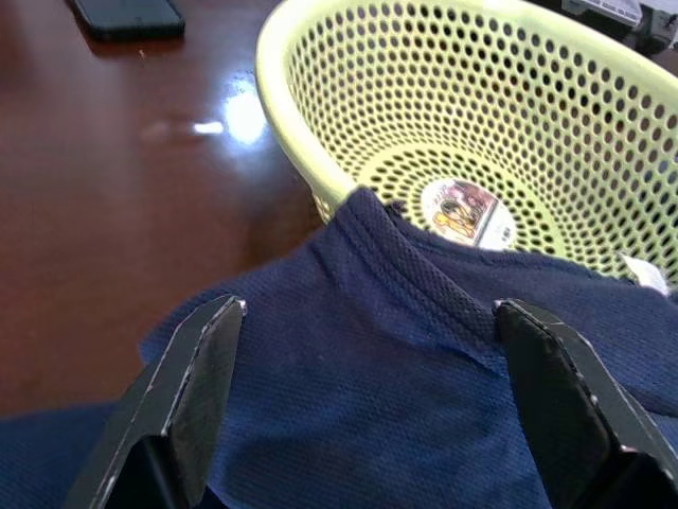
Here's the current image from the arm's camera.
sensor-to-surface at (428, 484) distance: 10.2 cm
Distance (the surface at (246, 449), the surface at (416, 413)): 4.3 cm
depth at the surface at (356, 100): 30.4 cm
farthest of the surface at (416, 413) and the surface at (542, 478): the surface at (416, 413)
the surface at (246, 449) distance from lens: 10.6 cm
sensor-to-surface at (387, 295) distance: 11.4 cm
